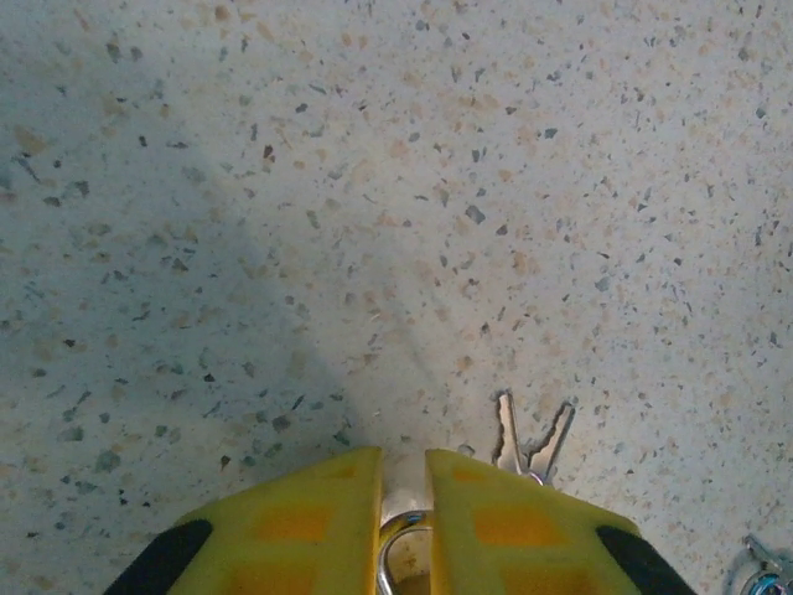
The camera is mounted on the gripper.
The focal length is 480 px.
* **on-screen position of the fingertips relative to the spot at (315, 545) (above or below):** above
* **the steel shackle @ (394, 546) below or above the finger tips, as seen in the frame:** below
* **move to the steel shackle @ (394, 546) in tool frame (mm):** left 2, down 21 and back 1
